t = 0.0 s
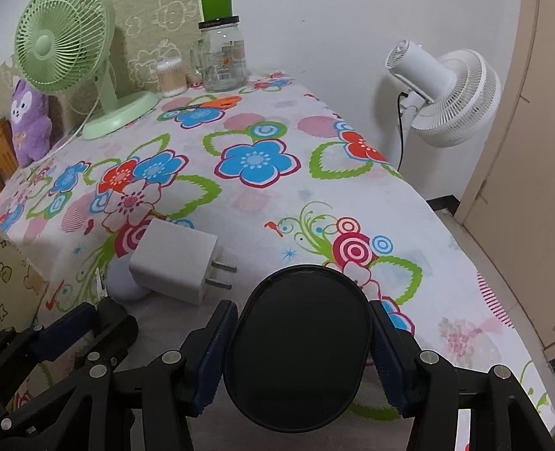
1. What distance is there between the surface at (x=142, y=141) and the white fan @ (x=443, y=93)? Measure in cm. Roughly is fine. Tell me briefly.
I get 61 cm.
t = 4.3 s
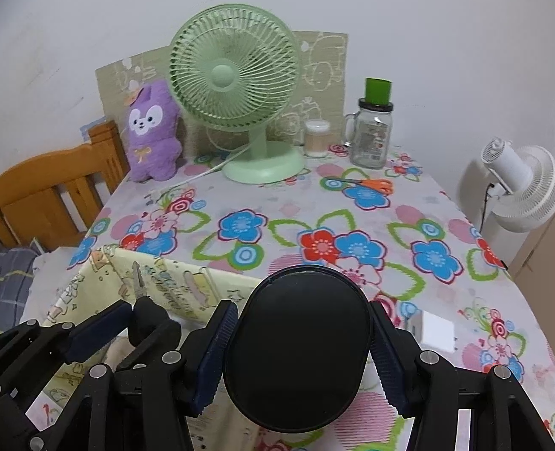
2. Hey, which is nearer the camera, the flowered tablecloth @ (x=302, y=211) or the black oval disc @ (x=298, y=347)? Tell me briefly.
Going with the black oval disc.
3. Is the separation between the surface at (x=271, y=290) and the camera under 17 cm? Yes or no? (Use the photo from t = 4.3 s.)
Yes.
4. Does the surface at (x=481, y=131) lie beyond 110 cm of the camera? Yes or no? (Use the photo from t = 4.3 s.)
No.
